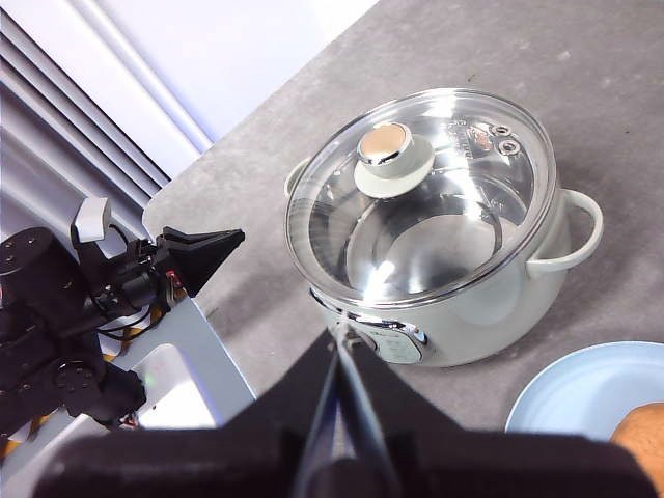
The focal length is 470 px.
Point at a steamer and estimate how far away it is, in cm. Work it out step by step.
Pixel: (457, 311)
Endpoints: (324, 308), (552, 147)
Apparent span = sqrt((552 - 324)**2 + (308 - 147)**2) = 279 px
Real span ~ 22.7 cm
Distance = focal length * real span / apparent span = 470 * 22.7 / 279 = 38.2 cm
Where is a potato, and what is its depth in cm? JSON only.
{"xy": [643, 437], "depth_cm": 30.7}
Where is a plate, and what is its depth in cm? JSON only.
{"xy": [581, 400], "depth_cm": 38.0}
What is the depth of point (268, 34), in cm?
154.1
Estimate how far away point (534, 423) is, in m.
0.384
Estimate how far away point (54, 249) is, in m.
0.404
